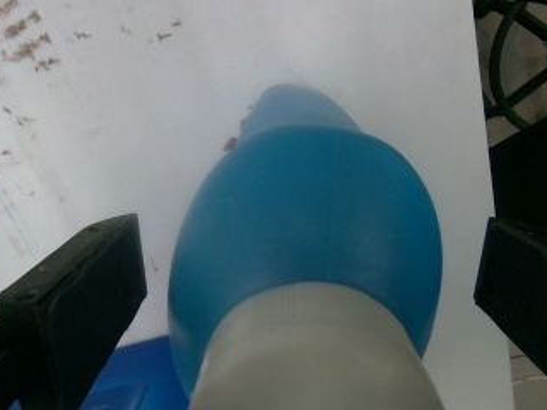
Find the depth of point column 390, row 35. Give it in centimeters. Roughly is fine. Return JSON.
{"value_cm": 20}
